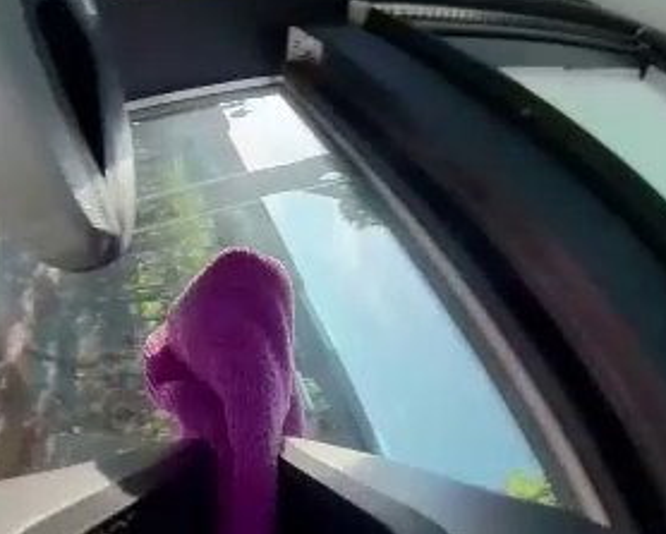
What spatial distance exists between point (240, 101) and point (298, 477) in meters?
0.433

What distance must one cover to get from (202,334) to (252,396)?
2.4 cm

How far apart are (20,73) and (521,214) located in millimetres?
252

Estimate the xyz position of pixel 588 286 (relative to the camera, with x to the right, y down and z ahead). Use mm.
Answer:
(144, 10, 194)

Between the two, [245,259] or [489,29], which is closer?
[245,259]

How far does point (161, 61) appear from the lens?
334mm

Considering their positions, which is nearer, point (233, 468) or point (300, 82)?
point (233, 468)

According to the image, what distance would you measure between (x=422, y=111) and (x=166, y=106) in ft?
0.929

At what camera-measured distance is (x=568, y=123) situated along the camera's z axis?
0.230 metres

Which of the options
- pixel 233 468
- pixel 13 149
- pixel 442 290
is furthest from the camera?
pixel 442 290

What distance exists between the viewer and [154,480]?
0.069m

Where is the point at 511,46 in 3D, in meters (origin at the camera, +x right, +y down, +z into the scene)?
(0.277, -0.321, 0.490)

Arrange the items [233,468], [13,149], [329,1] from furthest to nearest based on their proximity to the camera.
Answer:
[329,1]
[233,468]
[13,149]

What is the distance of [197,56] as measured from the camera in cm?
35.0

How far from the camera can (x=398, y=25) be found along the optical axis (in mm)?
333

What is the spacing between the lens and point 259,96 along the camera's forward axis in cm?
42.4

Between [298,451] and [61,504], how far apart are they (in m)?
0.062

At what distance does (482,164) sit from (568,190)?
0.058m

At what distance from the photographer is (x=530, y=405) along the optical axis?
0.211 meters

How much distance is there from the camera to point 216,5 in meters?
0.320

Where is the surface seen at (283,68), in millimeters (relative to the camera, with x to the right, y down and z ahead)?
(-52, -242, 408)

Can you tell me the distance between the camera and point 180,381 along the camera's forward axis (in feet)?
0.332

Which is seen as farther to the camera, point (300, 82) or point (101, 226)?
point (300, 82)
